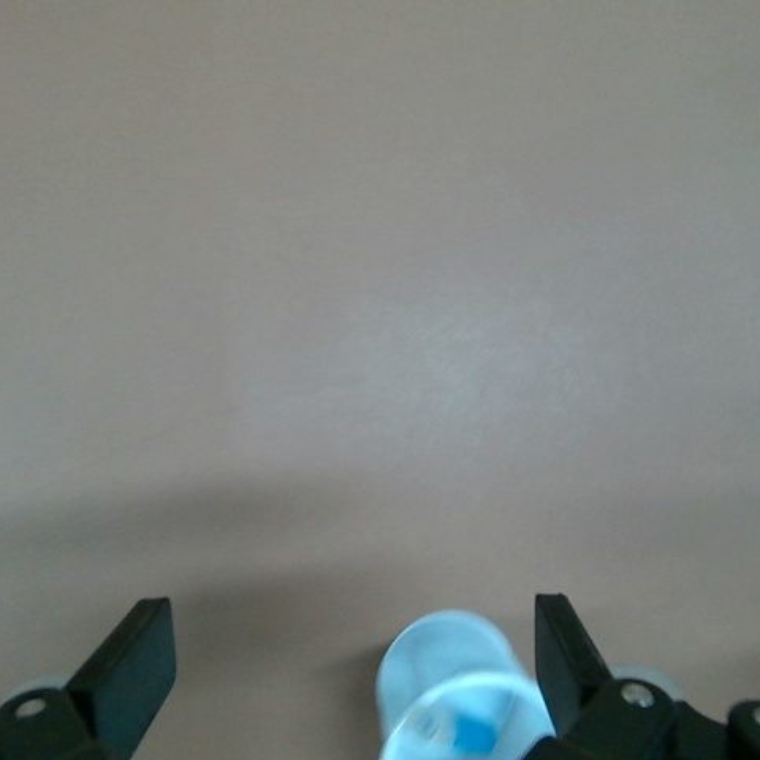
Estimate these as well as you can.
Operator: How far is the blue marker @ <471, 737> laterally from where the fingertips are? Use a full sentence.
Robot: The lateral offset of the blue marker @ <471, 737> from the gripper fingertips is 54 mm to the right.
Operator: Robot, how far forward along the approach axis is the blue marker @ <471, 737> from your fingertips? Use a full sentence.
Robot: In the gripper's forward direction, the gap from the tips to the blue marker @ <471, 737> measures 154 mm.
Operator: In the hand cam, gripper up or down to aim squarely at the blue marker @ <471, 737>? Use a full sentence.
Robot: Aiming the end effector at the blue marker @ <471, 737> requires, in the camera image, a move down.
